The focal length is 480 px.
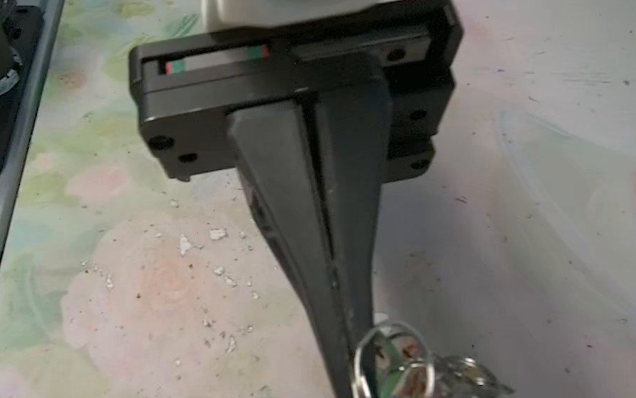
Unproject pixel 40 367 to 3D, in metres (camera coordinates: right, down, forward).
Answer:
(-0.166, 0.094, 0.279)

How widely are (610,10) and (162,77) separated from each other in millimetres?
648

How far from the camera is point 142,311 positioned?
1.009ft

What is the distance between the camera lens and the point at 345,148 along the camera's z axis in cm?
13.0

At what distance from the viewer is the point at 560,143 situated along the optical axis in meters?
0.46

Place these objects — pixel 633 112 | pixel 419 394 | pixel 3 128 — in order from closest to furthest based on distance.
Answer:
pixel 419 394, pixel 3 128, pixel 633 112

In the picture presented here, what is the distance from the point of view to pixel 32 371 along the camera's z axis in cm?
27.7

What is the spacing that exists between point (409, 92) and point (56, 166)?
12.34 inches

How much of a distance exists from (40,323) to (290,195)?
9.80 inches

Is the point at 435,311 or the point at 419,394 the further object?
the point at 435,311

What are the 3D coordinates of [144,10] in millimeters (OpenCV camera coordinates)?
(-184, -186, 484)

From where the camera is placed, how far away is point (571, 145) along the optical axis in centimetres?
45.9

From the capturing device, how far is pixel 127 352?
0.29m

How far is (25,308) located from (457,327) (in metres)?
0.28

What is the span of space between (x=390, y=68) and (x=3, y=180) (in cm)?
32.6

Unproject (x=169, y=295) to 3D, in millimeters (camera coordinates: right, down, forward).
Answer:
(-100, 60, 316)

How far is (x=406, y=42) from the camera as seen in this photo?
5.59 inches

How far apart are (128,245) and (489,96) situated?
359mm

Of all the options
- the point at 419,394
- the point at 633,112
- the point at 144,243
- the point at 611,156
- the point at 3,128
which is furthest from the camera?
the point at 633,112

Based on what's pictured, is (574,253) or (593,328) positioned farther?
(574,253)

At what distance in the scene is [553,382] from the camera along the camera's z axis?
327 millimetres

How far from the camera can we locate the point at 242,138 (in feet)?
0.42

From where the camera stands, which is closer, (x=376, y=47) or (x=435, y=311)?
(x=376, y=47)
